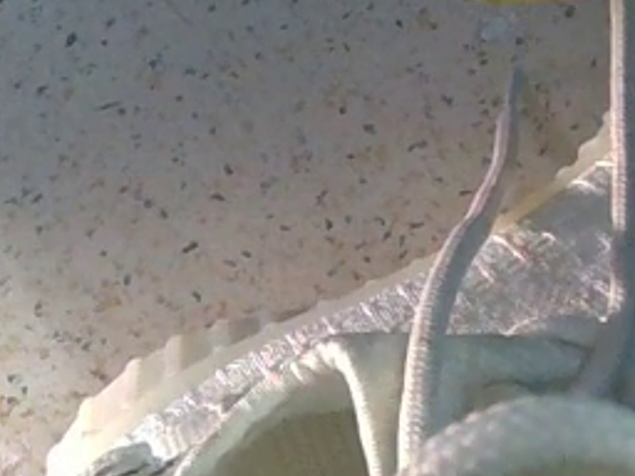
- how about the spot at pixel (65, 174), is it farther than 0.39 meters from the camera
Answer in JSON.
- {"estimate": false}
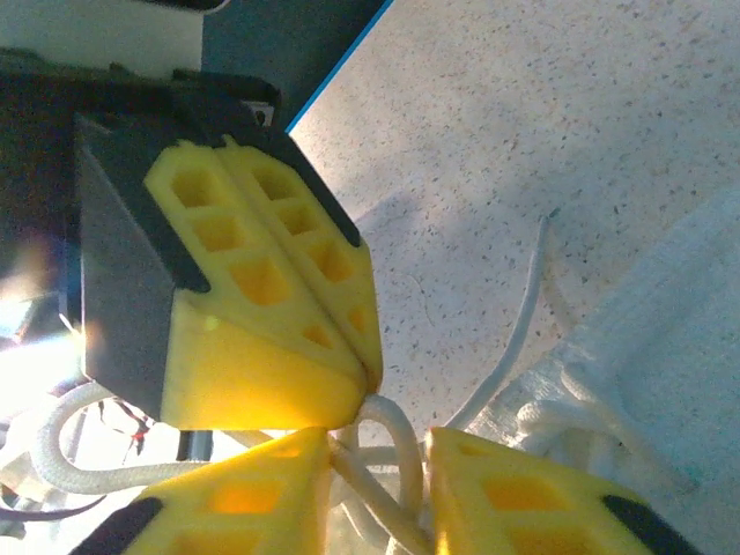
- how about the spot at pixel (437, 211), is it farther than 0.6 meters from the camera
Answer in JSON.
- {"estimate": false}
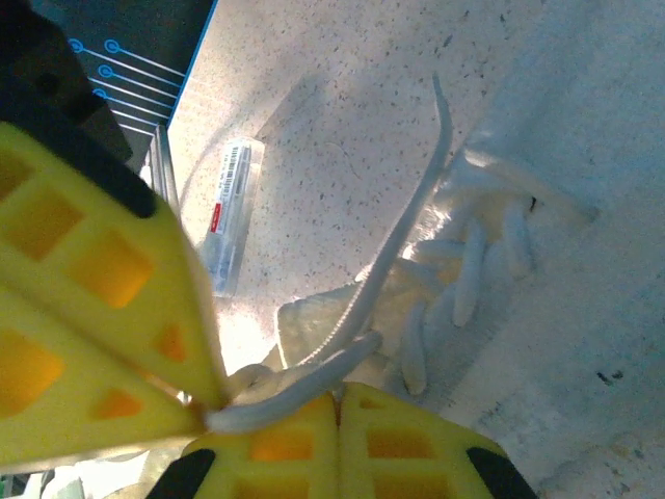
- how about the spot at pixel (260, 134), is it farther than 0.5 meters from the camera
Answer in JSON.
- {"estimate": false}
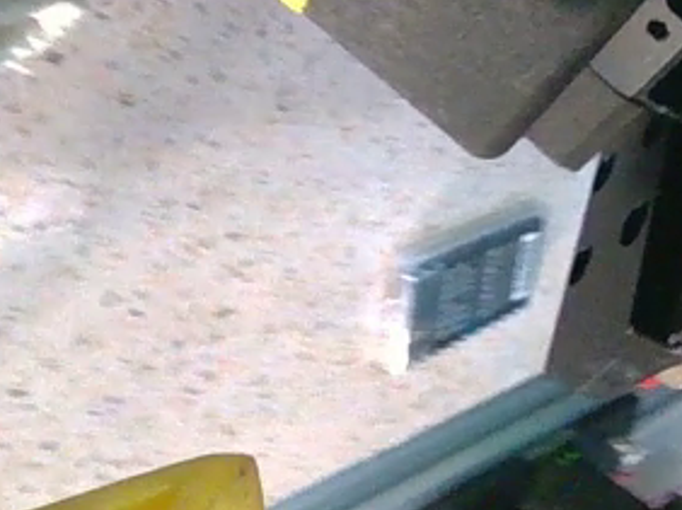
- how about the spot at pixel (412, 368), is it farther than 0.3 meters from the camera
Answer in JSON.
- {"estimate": true}
